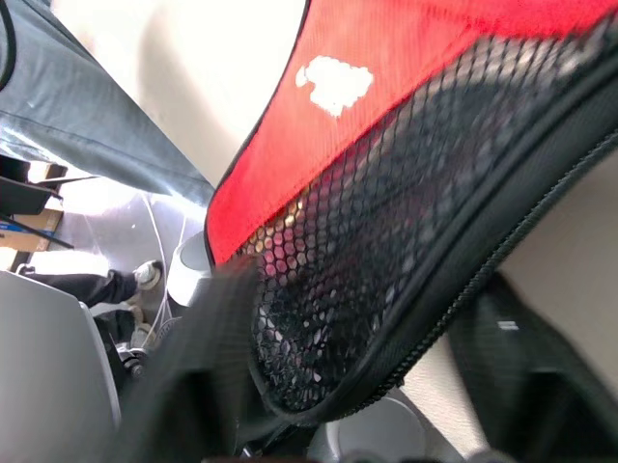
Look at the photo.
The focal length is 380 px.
How much extra depth does pixel (230, 116) have over pixel (501, 236)?
a: 96 millimetres
b: 249 millimetres
c: 155 millimetres
d: 402 millimetres
Answer: c
From where the camera sits, does pixel (27, 127) lie nearer than pixel (338, 340)?
a: Yes
b: No
Answer: b
In terms of depth, which comes first from the camera: pixel (67, 127) or pixel (411, 144)?
a: pixel (411, 144)
b: pixel (67, 127)
Answer: a
is the camera less than 100 millimetres away from pixel (234, 99)
a: No
b: Yes
Answer: a
distance from pixel (67, 127) to pixel (411, 144)?
a: 665 millimetres
b: 1169 millimetres
Answer: a
